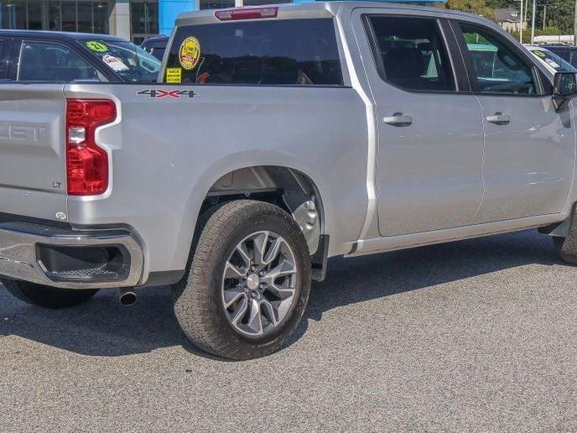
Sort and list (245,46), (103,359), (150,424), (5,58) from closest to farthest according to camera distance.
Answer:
(150,424) → (103,359) → (245,46) → (5,58)

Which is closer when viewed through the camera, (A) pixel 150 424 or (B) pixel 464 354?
(A) pixel 150 424

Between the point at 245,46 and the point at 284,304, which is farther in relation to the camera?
the point at 245,46

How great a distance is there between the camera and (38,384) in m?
4.91

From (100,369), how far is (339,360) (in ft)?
4.31

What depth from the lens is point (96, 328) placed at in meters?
5.98

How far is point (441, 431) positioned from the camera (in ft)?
14.1

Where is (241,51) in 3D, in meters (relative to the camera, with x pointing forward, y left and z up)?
(6.45, 0.32, 1.12)

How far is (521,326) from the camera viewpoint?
6037mm

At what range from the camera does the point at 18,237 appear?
15.4 ft

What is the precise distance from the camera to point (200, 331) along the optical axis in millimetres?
5049

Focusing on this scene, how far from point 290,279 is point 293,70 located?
1.47 m

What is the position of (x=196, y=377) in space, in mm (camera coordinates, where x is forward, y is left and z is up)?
(5044, 484, -846)

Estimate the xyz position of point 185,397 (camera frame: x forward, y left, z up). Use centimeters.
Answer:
(474, 51, -89)

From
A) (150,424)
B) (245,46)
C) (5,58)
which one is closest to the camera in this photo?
(150,424)

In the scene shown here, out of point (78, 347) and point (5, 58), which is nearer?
point (78, 347)

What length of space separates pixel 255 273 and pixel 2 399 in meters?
1.47

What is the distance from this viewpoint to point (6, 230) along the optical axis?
4754mm

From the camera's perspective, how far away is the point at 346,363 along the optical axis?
17.4ft

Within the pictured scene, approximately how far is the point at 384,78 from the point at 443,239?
1.21 metres

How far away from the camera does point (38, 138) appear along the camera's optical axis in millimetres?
4646

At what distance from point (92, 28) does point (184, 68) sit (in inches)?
1592

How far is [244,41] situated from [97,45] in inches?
184
